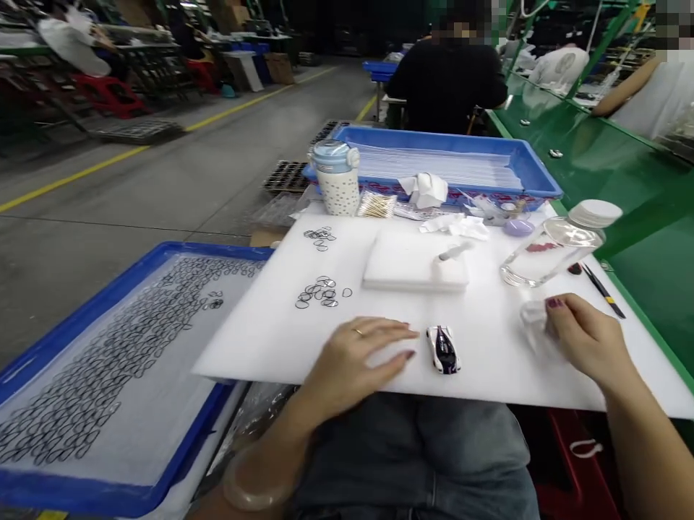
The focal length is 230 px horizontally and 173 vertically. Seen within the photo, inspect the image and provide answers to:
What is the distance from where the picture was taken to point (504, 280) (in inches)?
13.06

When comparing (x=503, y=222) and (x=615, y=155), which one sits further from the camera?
(x=615, y=155)

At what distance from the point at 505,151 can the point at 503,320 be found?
0.688 m

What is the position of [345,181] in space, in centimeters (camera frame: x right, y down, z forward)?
(0.0, -18.9, 42.3)

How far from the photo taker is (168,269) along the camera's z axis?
736mm

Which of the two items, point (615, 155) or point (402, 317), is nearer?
point (402, 317)

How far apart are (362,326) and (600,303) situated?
375 millimetres

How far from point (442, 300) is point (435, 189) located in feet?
0.954

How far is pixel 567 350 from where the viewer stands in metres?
0.197

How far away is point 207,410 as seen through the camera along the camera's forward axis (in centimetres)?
40.9

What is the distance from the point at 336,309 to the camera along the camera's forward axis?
1.088ft

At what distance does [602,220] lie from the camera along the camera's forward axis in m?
0.189

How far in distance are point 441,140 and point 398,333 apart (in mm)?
745

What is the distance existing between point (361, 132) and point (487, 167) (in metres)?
0.402

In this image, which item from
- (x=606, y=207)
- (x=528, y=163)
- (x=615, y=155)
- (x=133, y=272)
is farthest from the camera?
(x=615, y=155)

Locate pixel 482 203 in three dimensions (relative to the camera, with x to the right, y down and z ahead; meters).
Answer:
(0.278, -0.155, 0.430)

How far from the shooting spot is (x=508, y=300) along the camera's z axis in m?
0.310

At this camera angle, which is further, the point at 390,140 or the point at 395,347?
the point at 390,140

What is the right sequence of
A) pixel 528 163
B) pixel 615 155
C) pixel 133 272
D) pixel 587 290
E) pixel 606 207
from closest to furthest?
pixel 606 207 < pixel 587 290 < pixel 528 163 < pixel 133 272 < pixel 615 155

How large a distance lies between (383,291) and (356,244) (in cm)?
13.6

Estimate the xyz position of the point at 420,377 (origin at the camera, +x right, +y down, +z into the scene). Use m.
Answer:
(0.084, 0.178, 0.252)

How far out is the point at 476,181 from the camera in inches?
22.52

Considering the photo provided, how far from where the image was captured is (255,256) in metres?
0.656
